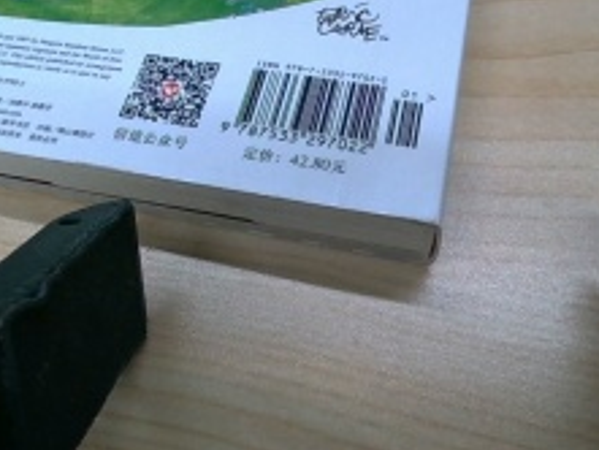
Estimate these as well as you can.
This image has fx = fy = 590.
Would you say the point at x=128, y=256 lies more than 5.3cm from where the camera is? yes
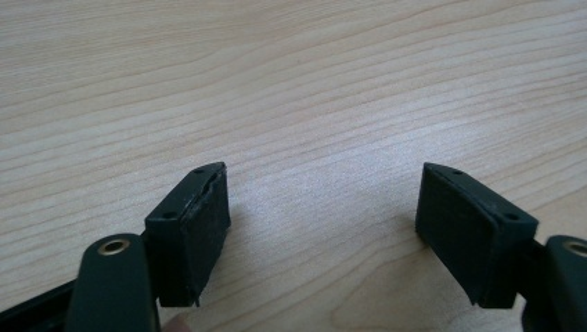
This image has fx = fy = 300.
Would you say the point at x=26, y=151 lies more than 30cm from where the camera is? no
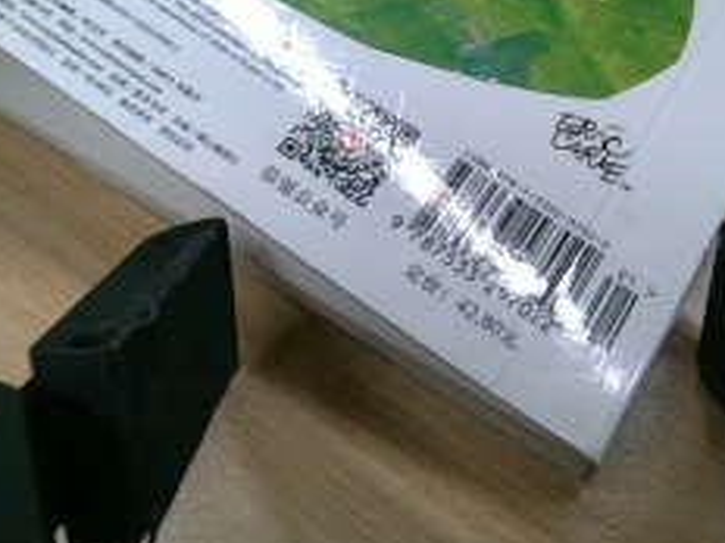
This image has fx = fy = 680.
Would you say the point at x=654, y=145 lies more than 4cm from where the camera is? yes
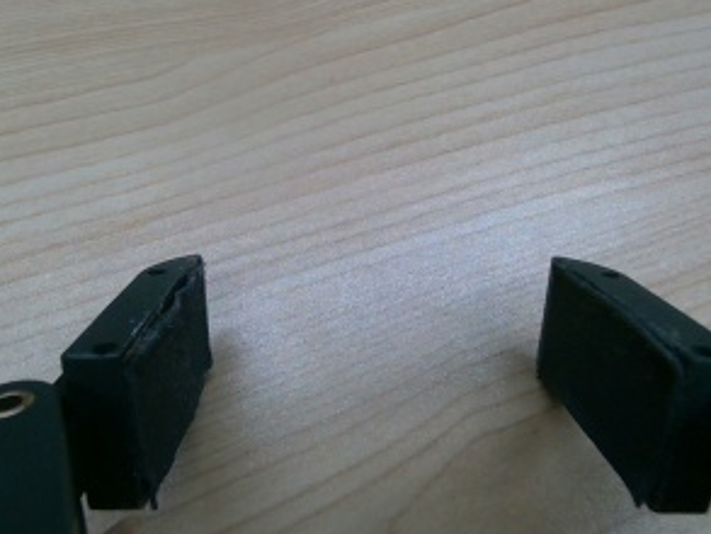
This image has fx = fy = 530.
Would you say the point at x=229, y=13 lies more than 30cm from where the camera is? no
